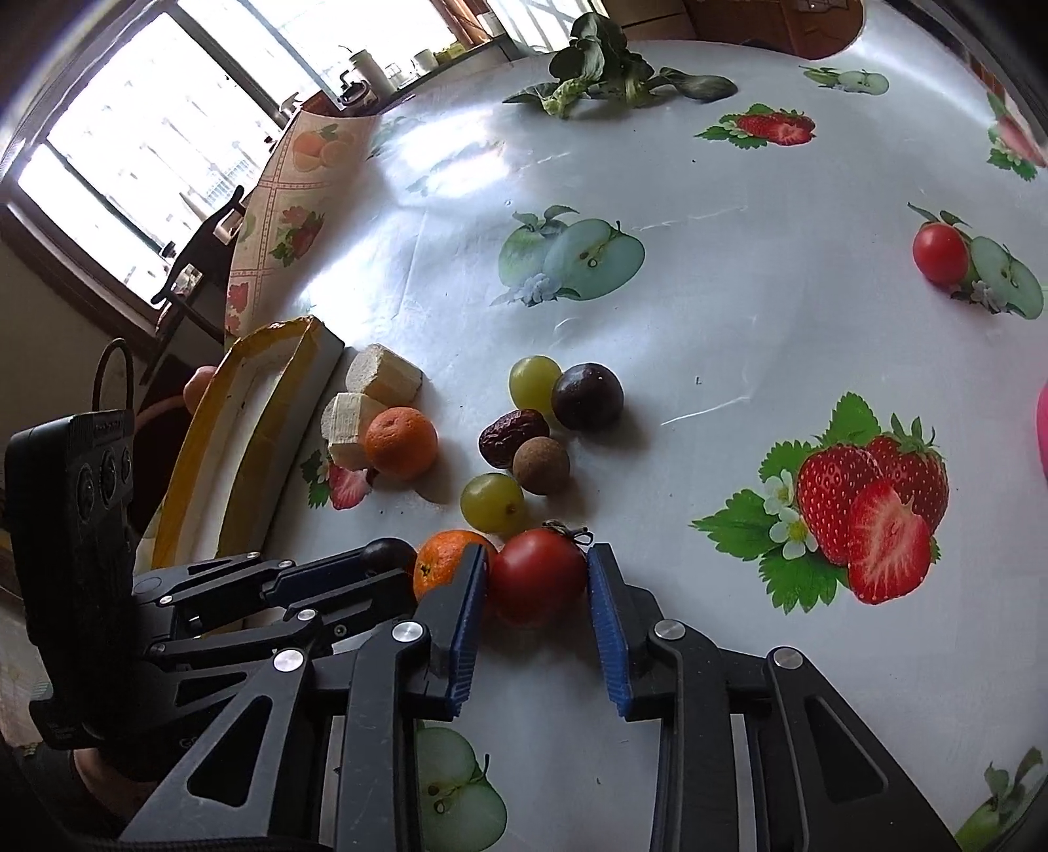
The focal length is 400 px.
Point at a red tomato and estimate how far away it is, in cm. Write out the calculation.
Location: (536, 575)
Endpoints: (505, 544), (564, 608)
Size in the image = √((564 - 505)² + (608 - 544)²) = 87 px
True size ≈ 2.6 cm
Depth = focal length · true size / size in the image = 400 · 2.6 / 87 = 12.0 cm
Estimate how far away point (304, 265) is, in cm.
38.2
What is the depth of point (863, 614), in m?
0.08
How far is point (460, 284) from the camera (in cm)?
24.2
